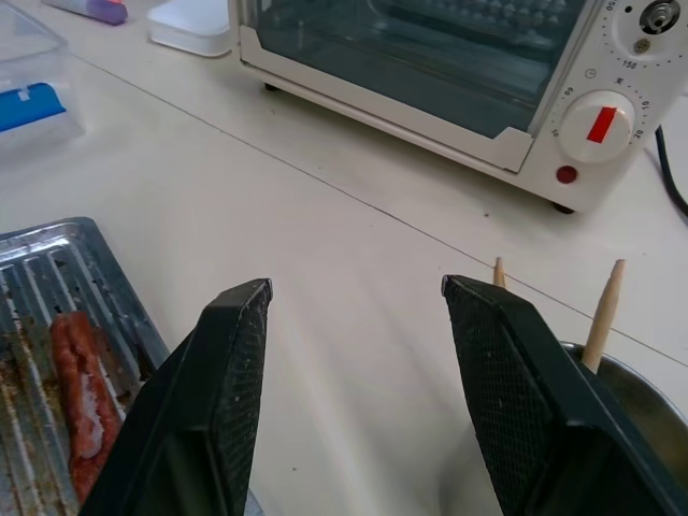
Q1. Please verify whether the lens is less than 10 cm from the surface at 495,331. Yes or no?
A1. Yes

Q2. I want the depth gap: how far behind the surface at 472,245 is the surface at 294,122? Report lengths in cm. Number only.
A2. 9.4

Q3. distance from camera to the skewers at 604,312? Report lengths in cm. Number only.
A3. 14.2

